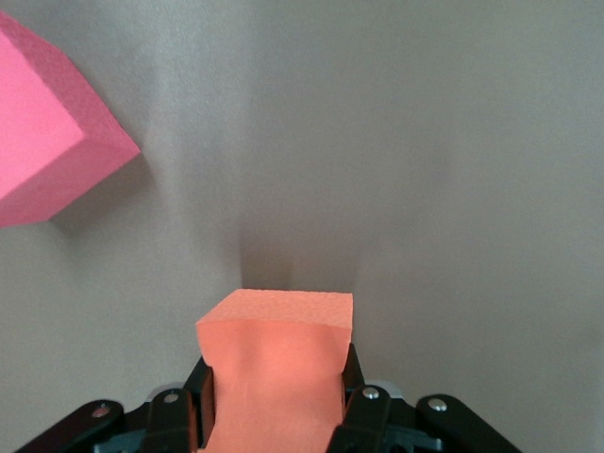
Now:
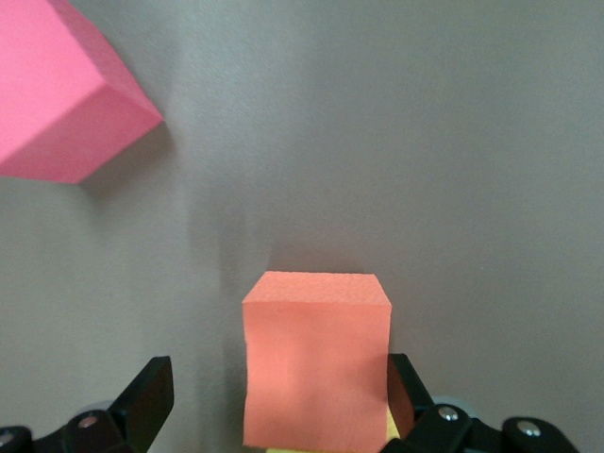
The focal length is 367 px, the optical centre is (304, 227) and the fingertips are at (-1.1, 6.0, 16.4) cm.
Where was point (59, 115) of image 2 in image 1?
[36, 171]
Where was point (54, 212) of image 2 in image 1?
[22, 250]
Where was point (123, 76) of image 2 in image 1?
[98, 114]
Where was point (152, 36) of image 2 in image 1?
[125, 62]
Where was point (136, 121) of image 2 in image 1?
[113, 159]
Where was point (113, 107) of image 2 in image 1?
[91, 154]
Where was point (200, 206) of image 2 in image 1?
[181, 239]
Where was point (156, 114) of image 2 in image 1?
[133, 148]
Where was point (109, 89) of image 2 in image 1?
[87, 141]
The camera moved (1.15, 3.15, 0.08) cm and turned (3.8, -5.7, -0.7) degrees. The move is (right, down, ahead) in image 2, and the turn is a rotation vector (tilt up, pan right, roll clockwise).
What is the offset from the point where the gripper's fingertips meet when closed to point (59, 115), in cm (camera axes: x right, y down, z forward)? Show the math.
Match in image 1: (36, 171)
Lens distortion: small
With the camera's turn undone = (36, 171) rotated by (-3.8, 5.7, 0.7) degrees = (91, 196)
Shift in y = 196 - 115 = 81 px
Pixels from centre = 196 - 227 = -31 px
Depth = (focal length × move down - pixels from centre × move ahead) / shift = (367 × 3.15 - (-31) × 0.08) / 81 = (1156.05 - (-2.48)) / 81 = 1158.53 / 81 = 14.3 cm
Right of the camera ≈ -9.7 cm
Down from the camera ≈ -4.4 cm
From the fingertips = (right, down, depth) - fingertips = (-9.7, -4.4, 14.3) - (-1.1, 6.0, 16.4) = (-8.6, -10.4, -2.1) cm
Is that point where the fingertips would close? no
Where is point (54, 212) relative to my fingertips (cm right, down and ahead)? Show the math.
Match in image 1: (22, 250)
Lens distortion: small
With the camera's turn undone = (22, 250) rotated by (-3.8, 5.7, 0.7) degrees = (74, 269)
Shift in y = 269 - 212 = 57 px
Pixels from centre = 269 - 227 = 42 px
Depth = (focal length × move down - pixels from centre × move ahead) / shift = (367 × 3.15 - 42 × 0.08) / 57 = (1156.05 - 3.36) / 57 = 1152.69 / 57 = 20.2 cm
Right of the camera ≈ -14.0 cm
Down from the camera ≈ -0.9 cm
From the fingertips = (right, down, depth) - fingertips = (-14.0, -0.9, 20.2) - (-1.1, 6.0, 16.4) = (-12.9, -6.9, 3.8) cm
Is that point where the fingertips would close? no
